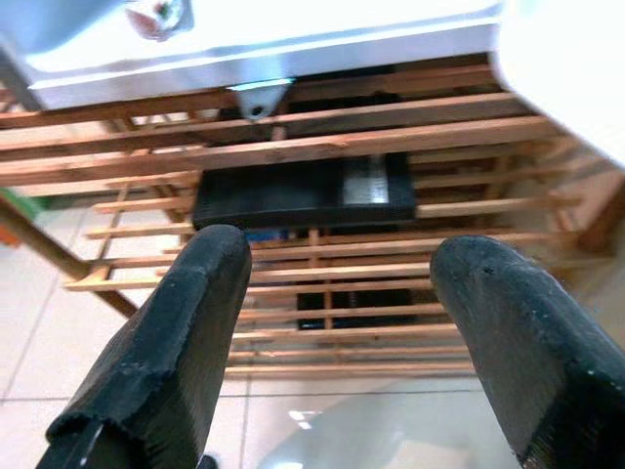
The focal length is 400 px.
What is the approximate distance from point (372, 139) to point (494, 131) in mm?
80

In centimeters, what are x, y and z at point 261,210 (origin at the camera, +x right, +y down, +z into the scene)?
(-6.2, -2.1, 43.7)

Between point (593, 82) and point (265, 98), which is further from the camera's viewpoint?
point (265, 98)

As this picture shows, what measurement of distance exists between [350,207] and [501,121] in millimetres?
189

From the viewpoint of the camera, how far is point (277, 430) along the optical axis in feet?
2.495

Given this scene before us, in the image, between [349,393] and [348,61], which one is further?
[349,393]

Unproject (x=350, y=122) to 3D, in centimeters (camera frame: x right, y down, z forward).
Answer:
(2.4, -7.8, 28.5)

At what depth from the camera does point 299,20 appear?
10.64 inches

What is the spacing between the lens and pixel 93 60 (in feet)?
0.967

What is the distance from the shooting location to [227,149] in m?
0.279

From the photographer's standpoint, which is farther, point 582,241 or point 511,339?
point 582,241

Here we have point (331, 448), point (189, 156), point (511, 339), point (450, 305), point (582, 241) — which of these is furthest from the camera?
point (331, 448)

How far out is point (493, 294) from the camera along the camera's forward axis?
0.074 meters

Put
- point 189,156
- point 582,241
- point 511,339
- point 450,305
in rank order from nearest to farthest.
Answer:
point 511,339, point 450,305, point 189,156, point 582,241

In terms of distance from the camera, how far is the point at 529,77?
0.526ft

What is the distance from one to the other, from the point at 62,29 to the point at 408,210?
0.355m

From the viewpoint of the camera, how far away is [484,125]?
0.258m

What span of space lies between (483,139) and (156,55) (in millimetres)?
240

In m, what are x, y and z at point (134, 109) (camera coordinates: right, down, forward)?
(-0.153, -0.101, 0.327)

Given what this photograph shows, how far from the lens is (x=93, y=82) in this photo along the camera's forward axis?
0.302m

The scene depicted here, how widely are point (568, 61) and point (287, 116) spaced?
0.605ft

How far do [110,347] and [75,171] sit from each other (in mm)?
286

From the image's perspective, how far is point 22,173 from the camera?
30.2 centimetres
